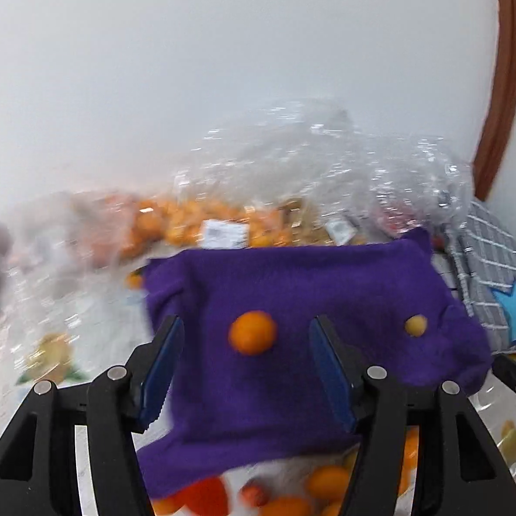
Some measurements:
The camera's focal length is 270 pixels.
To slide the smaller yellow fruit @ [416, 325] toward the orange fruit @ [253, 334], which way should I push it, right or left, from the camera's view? Left
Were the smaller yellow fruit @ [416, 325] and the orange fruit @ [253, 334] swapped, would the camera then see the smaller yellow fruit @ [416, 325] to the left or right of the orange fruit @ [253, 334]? Left
